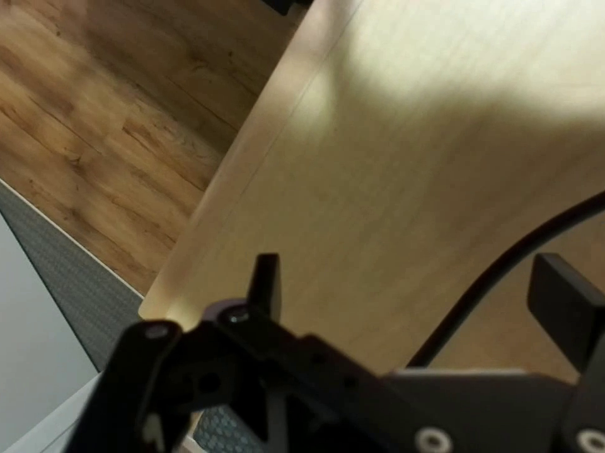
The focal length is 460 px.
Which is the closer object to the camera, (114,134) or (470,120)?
(470,120)

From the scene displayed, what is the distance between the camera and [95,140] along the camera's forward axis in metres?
1.352

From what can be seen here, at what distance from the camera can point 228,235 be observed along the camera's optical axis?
0.300 m

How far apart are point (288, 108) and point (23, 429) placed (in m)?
1.456

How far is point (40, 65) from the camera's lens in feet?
4.392

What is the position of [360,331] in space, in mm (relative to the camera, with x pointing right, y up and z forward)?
(36, -65, 285)

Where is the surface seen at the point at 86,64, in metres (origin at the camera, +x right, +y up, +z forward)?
(-0.581, 0.438, 1.274)

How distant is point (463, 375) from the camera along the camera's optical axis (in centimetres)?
9.6

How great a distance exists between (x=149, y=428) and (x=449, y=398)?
0.183ft

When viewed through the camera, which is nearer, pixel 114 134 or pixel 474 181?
pixel 474 181

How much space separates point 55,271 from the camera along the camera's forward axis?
5.241 ft

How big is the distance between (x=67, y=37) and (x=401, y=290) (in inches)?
52.48

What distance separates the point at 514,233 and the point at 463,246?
0.087 ft

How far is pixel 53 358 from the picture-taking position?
1491 millimetres

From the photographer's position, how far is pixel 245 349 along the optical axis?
0.341 ft

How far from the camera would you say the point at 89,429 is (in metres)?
0.082

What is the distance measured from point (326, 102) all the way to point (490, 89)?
0.272 feet

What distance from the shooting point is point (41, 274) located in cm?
162.3

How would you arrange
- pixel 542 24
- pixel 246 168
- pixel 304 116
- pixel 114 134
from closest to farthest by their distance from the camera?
pixel 542 24
pixel 304 116
pixel 246 168
pixel 114 134

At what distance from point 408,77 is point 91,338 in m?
1.683

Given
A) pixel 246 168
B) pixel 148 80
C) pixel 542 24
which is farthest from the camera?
pixel 148 80

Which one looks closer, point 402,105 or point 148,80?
point 402,105

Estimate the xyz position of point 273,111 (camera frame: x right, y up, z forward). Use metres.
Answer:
(-0.016, 0.065, 0.263)
